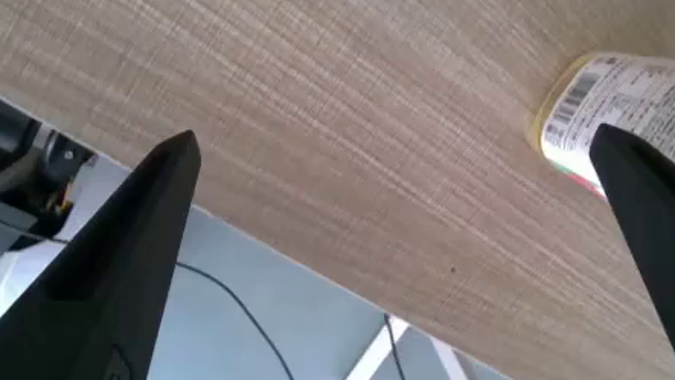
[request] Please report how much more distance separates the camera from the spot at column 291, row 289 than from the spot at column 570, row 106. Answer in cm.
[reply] About 88 cm.
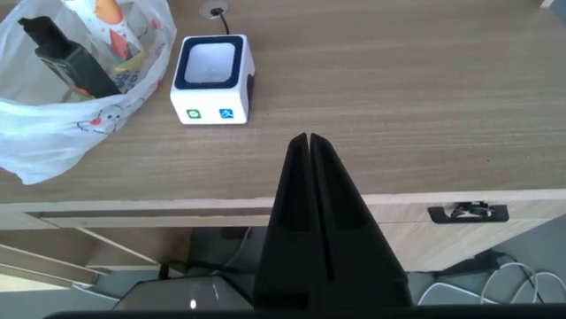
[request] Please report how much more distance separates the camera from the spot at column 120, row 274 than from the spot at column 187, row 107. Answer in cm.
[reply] About 62 cm.
